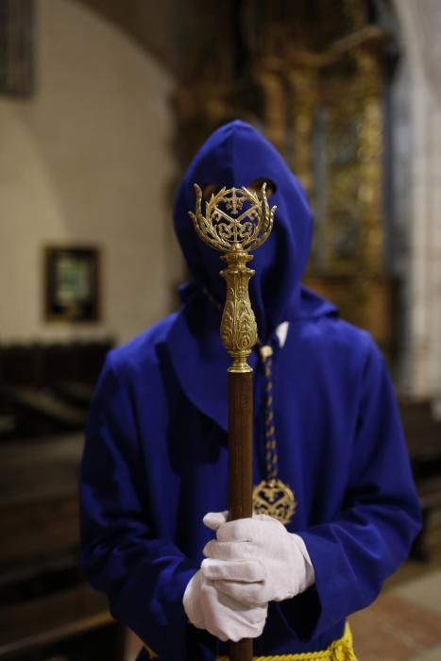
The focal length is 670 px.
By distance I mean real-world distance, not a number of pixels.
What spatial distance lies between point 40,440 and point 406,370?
358 cm

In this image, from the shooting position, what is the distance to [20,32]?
336 inches

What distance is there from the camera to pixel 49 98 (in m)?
8.91

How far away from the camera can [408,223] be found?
6465 mm

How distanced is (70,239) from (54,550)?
6853mm

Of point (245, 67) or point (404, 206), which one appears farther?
point (245, 67)

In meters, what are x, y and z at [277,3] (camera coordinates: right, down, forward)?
(0.63, -3.65, 7.48)

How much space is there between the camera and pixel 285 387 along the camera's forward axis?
1349 mm

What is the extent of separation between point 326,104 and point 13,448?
16.2ft

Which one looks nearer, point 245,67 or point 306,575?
point 306,575

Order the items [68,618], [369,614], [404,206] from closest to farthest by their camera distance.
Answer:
[68,618] < [369,614] < [404,206]

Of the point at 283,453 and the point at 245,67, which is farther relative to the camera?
the point at 245,67

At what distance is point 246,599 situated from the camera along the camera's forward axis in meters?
0.99

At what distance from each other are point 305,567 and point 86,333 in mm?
8357

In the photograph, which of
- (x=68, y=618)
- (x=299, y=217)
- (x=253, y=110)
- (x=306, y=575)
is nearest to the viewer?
(x=306, y=575)

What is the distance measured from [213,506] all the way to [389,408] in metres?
0.41

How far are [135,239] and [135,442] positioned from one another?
8.53 m

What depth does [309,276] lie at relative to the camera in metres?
6.87

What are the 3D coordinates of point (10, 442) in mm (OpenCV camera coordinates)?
(-1575, 841, 5035)

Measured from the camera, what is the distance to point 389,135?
667 cm

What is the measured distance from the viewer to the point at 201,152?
133 centimetres

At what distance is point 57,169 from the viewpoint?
903 cm

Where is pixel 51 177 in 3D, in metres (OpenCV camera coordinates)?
(-2.27, -2.05, 8.99)
